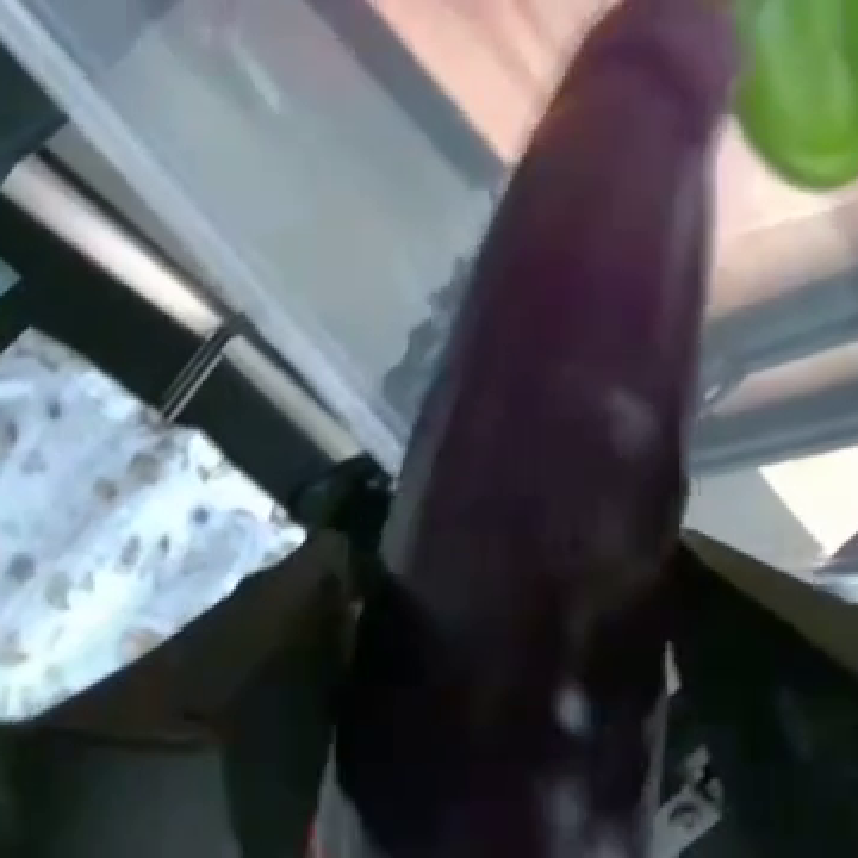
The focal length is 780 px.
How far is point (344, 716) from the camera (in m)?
0.091
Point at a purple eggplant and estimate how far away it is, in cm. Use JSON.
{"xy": [563, 454], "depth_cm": 8.4}
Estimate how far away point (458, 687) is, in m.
0.083
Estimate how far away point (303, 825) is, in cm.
8.2
